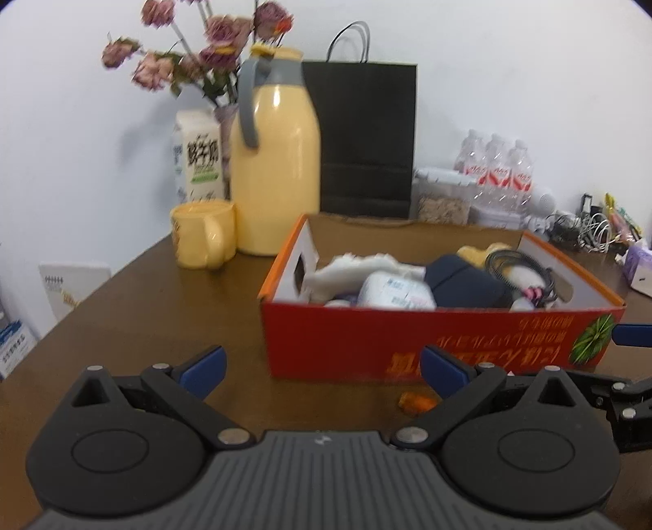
depth of the point at [462, 67]
Measure in centimeters. Answer: 51.9 cm
Quick one: depth of the point at [162, 35] (centimeters)? Answer: 49.7 cm
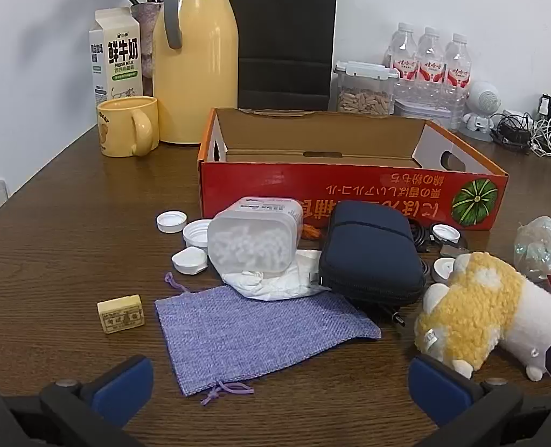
depth of the point at [462, 404]
Measure in centimeters. Answer: 9.4 cm
Quick one: depth of the point at [371, 371] (centimeters)? Answer: 24.5 cm
